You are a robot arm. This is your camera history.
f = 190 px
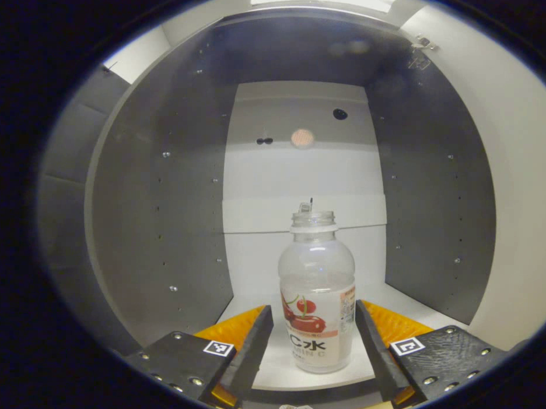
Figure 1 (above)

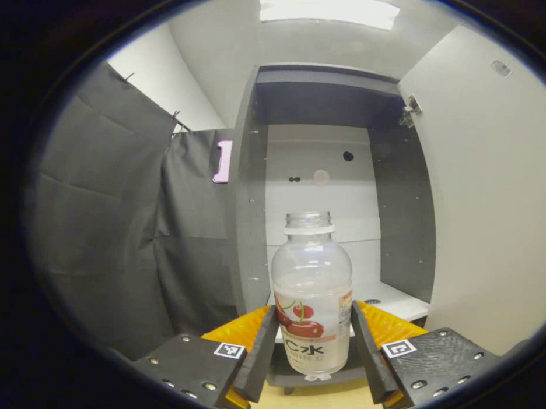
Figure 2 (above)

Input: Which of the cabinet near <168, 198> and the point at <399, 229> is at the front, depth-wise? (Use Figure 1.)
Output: The cabinet near <168, 198> is closer to the camera.
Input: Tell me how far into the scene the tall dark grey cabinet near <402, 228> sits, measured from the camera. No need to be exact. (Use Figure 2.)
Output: 0.40 meters from the camera.
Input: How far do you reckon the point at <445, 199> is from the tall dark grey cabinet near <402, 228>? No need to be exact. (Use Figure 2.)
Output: Somewhere around 0.19 meters.
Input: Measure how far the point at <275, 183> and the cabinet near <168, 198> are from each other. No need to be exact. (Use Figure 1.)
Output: Looks like 0.24 meters.
